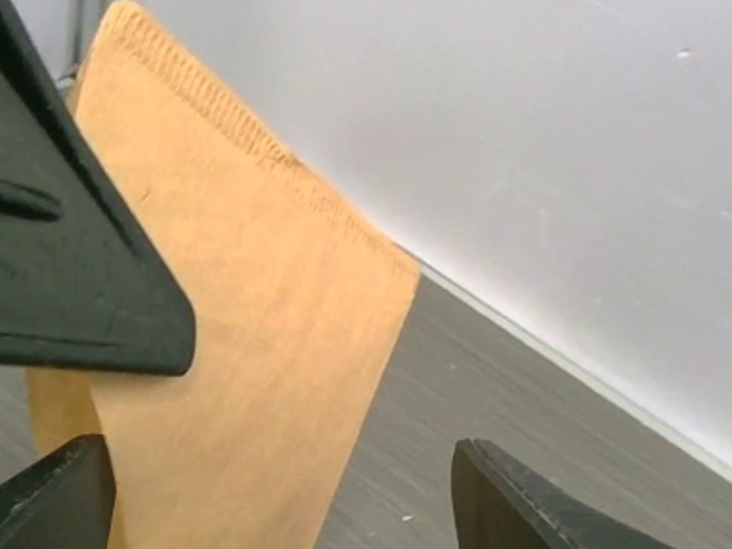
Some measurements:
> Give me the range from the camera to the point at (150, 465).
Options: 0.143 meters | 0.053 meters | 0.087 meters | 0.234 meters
0.143 meters
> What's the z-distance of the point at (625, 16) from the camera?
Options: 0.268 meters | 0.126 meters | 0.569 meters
0.569 meters
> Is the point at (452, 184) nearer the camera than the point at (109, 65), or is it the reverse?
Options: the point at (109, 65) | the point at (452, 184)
the point at (109, 65)
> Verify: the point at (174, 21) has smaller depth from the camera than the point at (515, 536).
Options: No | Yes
No
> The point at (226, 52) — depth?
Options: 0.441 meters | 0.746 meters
0.746 meters
